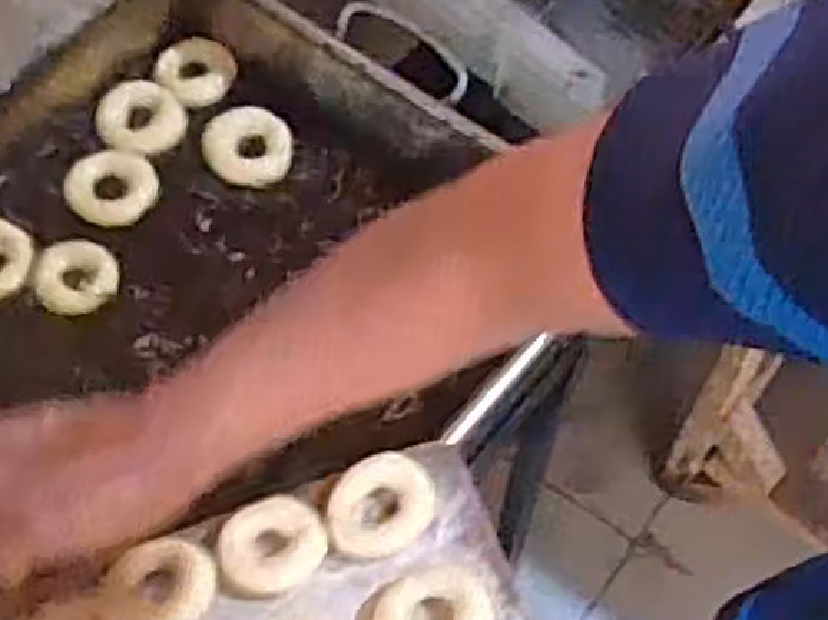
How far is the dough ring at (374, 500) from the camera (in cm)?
74.1
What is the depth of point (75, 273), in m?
0.919
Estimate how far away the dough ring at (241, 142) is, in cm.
98.1
